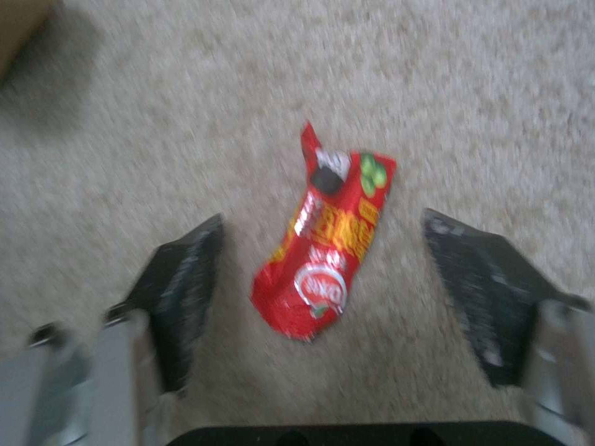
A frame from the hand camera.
Operator: What's the camera depth reading for the red wrapper at pixel (325,238)? (in centimeters) Roughly is fine. Number only.
Robot: 12
Operator: What's the camera depth reading for point (576,389)? (in centimeters) Roughly is fine. Number only.
Robot: 7
Operator: What's the camera depth reading for point (460,89)? (in centimeters) Roughly is fine. Number only.
Robot: 16
Operator: What's the camera depth reading for point (245,330)? (in centimeters) Roughly is fine. Number only.
Robot: 12
Operator: What's the camera depth reading for point (519,374)? (in centimeters) Roughly is fine. Number only.
Robot: 8
Operator: What's the camera depth reading for point (76,192)? (in centimeters) Roughly is fine. Number only.
Robot: 14
